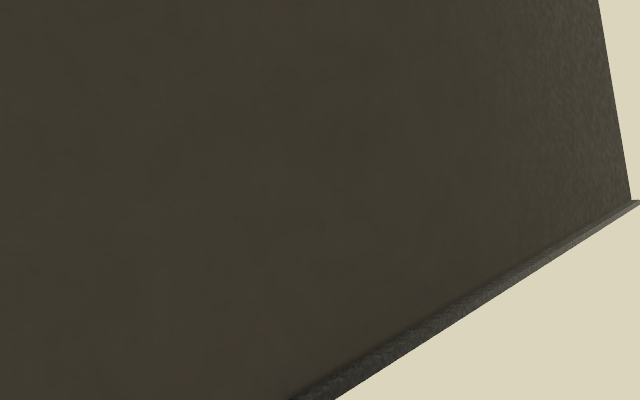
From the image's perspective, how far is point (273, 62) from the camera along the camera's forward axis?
4.177 feet

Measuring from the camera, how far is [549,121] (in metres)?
2.506

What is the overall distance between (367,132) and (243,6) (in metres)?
0.730

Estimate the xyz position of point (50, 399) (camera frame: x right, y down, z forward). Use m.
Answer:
(-0.721, 0.534, 0.848)

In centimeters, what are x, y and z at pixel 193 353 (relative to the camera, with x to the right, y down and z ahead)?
(-41.5, 50.3, 103.9)

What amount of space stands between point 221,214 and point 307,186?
36.9 centimetres

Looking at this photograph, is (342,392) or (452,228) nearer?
(342,392)

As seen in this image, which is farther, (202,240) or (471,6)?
(471,6)

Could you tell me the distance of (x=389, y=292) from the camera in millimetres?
1500

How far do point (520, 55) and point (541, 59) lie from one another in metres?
0.330

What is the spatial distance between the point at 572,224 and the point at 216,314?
2.842 metres

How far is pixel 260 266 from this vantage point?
118.0 cm

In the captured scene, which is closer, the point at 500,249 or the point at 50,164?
the point at 50,164

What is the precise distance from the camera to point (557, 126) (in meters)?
2.574

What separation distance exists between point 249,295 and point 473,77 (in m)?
1.866

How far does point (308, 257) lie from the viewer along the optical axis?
1288 mm

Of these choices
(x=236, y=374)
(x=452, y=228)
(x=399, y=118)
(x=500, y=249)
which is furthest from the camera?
(x=500, y=249)

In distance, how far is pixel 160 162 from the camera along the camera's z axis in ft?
3.383

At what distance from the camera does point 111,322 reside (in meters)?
0.931

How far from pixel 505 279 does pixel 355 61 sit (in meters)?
1.545

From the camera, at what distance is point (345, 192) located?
1.411 m

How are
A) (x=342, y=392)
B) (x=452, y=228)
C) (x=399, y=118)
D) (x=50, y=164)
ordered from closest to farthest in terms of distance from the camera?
(x=50, y=164) → (x=342, y=392) → (x=399, y=118) → (x=452, y=228)

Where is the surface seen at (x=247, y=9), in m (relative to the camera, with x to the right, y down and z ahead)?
(-0.282, -0.740, 1.232)
